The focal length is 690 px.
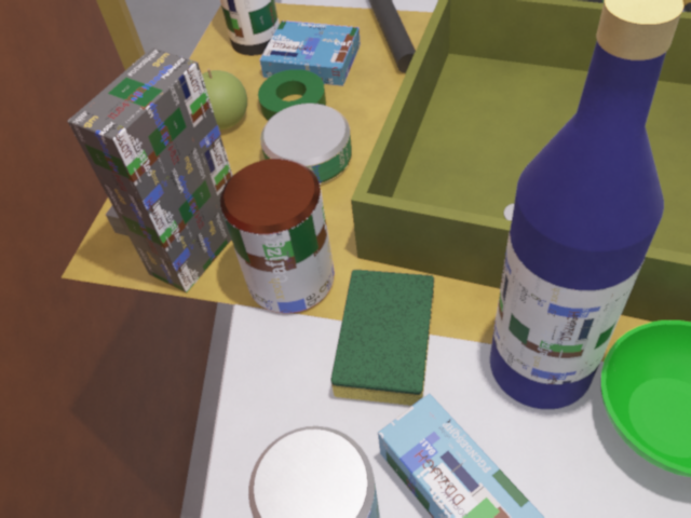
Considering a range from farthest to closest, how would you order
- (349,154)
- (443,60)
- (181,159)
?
(443,60), (349,154), (181,159)

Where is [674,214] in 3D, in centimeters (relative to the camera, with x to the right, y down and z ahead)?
(28.1, -3.8, 58.8)

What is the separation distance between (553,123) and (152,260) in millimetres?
397

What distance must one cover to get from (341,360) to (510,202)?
223 mm

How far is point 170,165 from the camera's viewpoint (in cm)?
50.4

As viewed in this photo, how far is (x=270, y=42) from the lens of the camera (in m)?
0.753

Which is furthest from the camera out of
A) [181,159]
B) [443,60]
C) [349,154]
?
[443,60]

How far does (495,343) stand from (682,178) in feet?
0.867

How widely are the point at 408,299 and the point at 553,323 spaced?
145mm

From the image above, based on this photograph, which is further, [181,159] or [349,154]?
[349,154]

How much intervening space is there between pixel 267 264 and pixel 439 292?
14.8cm

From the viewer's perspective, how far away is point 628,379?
19.38 inches

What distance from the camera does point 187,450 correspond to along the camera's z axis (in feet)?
4.657

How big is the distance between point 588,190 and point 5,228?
690mm

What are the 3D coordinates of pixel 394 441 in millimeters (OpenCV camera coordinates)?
(32, 120, 449)

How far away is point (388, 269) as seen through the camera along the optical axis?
1.911 ft

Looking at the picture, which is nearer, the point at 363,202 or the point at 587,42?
the point at 363,202

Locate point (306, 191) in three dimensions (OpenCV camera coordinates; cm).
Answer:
(-2.8, -4.8, 49.4)

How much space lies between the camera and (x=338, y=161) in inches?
25.05

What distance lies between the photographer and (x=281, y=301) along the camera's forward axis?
1.790 feet

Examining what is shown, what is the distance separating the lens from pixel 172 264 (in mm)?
554

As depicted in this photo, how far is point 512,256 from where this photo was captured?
0.401 metres

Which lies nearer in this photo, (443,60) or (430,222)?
(430,222)
